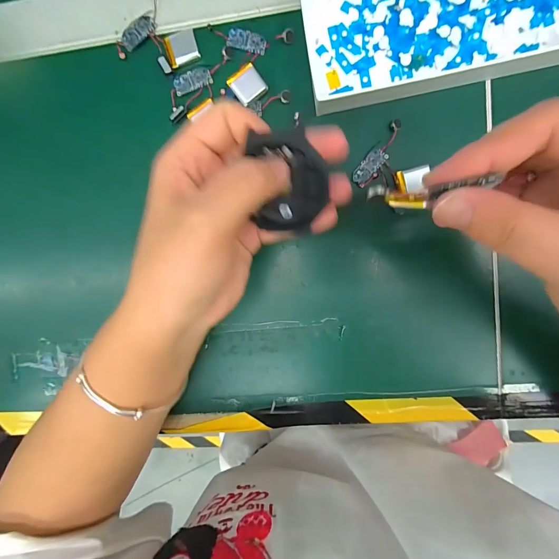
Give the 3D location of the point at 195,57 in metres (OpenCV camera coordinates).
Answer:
(-0.061, -0.161, 0.227)

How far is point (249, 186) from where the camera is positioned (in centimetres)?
12.9

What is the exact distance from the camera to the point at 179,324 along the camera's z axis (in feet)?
0.502

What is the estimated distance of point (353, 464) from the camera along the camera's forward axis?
234 mm

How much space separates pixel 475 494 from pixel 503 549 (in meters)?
0.031

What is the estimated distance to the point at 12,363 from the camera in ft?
0.856

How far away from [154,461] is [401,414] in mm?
1045

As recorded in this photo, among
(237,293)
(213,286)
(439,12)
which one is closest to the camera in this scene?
(213,286)

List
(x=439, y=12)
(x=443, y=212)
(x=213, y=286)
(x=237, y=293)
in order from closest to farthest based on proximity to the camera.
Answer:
(x=443, y=212)
(x=213, y=286)
(x=237, y=293)
(x=439, y=12)

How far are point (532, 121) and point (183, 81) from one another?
0.712 ft

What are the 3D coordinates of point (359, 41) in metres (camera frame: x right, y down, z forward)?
(0.055, -0.162, 0.213)

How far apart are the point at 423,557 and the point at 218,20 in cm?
35.5

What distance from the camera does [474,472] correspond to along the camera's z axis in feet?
0.676

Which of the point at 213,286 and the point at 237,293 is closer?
the point at 213,286

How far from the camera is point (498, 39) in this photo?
20.2 cm

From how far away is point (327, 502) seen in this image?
0.700 ft

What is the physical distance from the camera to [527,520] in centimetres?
17.7

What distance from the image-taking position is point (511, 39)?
202mm

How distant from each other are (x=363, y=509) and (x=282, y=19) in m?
0.337

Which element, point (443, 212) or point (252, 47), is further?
point (252, 47)

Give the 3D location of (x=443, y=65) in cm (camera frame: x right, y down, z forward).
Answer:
(11.0, -14.3, 20.9)
